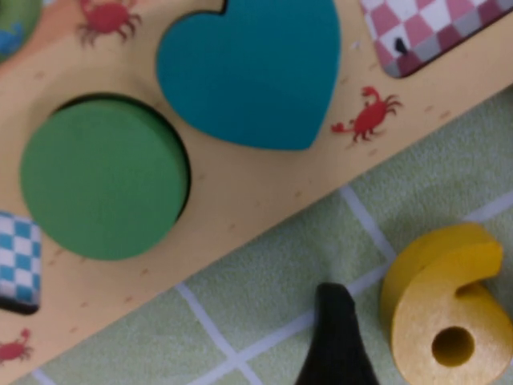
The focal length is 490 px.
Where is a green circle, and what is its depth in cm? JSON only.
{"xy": [106, 166], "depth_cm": 10.2}
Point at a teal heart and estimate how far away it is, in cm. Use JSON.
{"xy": [248, 71], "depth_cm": 9.5}
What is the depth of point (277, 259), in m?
0.12
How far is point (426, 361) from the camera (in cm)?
11.0
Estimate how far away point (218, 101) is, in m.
0.10
